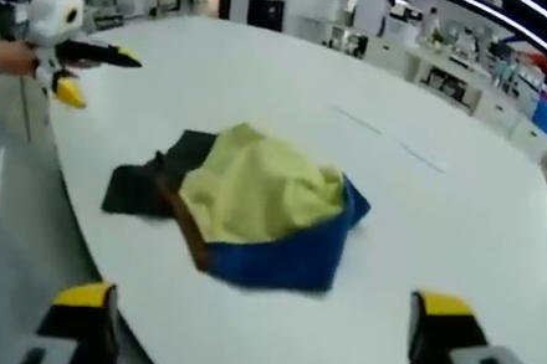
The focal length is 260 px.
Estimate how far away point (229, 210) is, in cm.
30.1
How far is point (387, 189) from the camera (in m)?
0.398
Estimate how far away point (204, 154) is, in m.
0.408
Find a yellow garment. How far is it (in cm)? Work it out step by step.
Location: (256, 190)
Edge pixels: (189, 211), (310, 160)
Size in the image = sqrt((310 - 189)^2 + (211 - 160)^2) = 131 px
True size: about 16.1 cm
Distance from the camera = focal length * true size / size in the image = 260 * 16.1 / 131 = 32.0 cm
